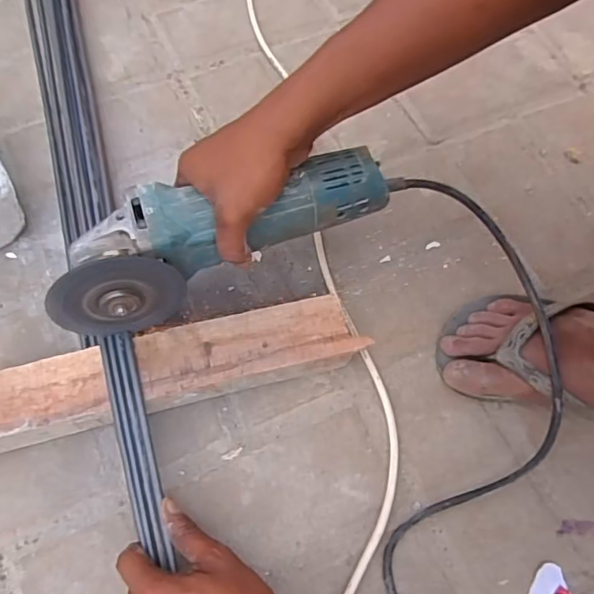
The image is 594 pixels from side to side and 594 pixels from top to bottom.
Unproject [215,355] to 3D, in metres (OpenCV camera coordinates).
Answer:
(-0.068, 0.052, 0.445)

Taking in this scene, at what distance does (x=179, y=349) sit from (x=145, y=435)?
0.257 ft

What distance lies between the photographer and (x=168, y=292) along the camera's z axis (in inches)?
16.49

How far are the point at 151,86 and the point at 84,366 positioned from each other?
0.37 m

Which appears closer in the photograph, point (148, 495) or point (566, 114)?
point (148, 495)

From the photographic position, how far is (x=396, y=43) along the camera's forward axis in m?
0.36

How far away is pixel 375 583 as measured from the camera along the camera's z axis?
1.325 feet

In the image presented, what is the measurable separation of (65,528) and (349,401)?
26.0cm

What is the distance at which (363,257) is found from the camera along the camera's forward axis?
1.800 feet

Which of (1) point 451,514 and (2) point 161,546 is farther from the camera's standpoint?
(1) point 451,514

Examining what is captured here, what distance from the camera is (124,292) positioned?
0.40 metres

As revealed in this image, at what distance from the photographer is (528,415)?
0.48 m

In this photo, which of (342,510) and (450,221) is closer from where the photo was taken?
(342,510)

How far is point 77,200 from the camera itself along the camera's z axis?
54.0 centimetres

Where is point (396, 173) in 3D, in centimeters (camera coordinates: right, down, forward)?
(10.8, -12.8, 60.1)

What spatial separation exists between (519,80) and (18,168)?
1.907ft

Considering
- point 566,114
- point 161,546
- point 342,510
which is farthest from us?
point 566,114

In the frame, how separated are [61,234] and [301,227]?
0.26 meters

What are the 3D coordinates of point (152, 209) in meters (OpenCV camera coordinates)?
(-0.109, -0.062, 0.410)

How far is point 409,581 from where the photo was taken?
40.8 centimetres

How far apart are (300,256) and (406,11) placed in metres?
0.24

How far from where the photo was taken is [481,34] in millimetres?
363

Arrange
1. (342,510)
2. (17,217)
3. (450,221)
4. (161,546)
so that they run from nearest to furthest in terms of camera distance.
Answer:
1. (161,546)
2. (342,510)
3. (17,217)
4. (450,221)
